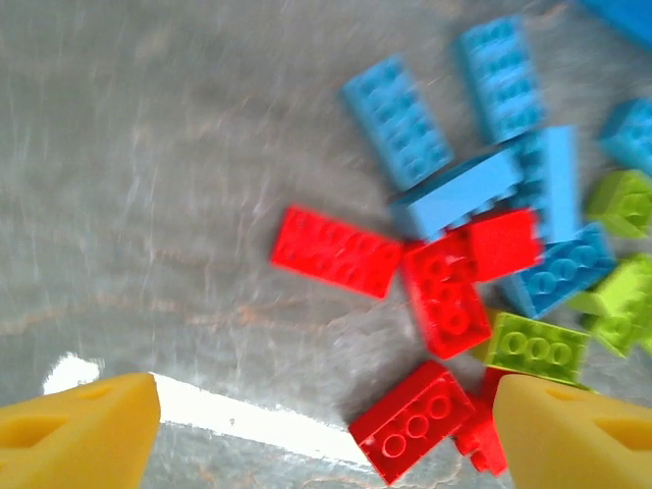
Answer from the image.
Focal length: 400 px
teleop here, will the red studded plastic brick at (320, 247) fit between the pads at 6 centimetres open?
Yes
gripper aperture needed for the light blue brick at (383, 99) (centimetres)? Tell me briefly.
Roughly 3.5 centimetres.
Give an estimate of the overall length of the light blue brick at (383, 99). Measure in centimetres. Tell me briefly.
It measures roughly 6.3 centimetres.
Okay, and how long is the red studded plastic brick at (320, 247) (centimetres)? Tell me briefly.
Estimated 6.4 centimetres.
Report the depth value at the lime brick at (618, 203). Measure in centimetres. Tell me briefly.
Looks like 24.6 centimetres.
